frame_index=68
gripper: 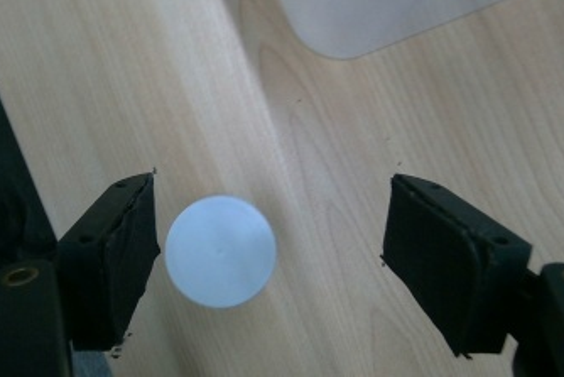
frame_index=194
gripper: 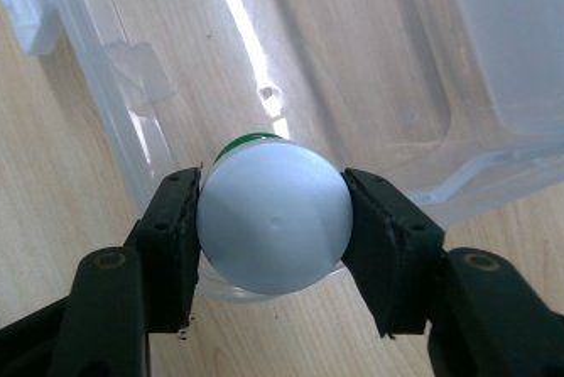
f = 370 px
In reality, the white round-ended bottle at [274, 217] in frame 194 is 4cm wide.
